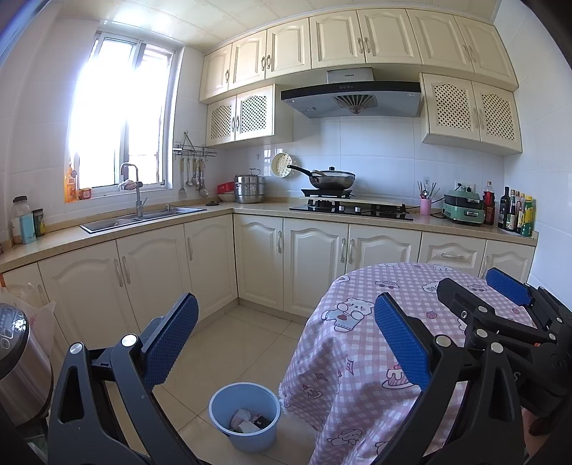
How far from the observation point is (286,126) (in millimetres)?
1695

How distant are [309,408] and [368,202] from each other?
109.0 cm

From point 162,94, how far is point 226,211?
51.08 inches

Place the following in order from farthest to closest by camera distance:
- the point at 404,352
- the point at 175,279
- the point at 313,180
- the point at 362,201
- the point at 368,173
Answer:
the point at 368,173
the point at 313,180
the point at 362,201
the point at 175,279
the point at 404,352

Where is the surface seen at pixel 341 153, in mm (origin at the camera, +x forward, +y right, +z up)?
(1654, 443, 632)

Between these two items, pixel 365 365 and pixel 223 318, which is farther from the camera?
pixel 223 318

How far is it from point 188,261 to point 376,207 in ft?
4.016

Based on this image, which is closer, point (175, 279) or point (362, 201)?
point (175, 279)

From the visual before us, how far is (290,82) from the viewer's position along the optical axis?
4.606ft

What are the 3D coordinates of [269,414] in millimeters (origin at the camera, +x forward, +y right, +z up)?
(655, -64, -719)

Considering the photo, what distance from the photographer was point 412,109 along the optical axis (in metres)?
1.159

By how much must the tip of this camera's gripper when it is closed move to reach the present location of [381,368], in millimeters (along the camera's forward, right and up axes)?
(131, 143, -167)

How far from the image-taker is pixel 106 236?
0.740 metres

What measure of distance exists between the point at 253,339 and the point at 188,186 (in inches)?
53.82

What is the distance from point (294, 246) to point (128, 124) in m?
1.567

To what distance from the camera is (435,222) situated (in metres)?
1.031

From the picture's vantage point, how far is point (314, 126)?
170.3cm

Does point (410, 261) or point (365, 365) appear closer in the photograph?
point (365, 365)

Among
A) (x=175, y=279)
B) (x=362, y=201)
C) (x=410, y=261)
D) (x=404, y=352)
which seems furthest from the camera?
(x=362, y=201)

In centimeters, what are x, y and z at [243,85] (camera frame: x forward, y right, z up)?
(145.4, -33.5, 117.0)

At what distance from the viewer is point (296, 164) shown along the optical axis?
6.062 ft

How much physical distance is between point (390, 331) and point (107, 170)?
1.840 m

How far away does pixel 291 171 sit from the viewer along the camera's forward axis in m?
1.858

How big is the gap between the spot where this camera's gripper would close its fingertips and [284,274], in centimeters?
132.7

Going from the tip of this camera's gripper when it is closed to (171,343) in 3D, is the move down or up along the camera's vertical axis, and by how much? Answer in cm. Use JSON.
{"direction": "down", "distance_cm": 1.9}

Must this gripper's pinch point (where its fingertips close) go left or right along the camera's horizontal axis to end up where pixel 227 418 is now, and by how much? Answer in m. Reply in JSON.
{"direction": "left", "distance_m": 0.234}

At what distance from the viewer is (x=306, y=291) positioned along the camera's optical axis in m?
1.385
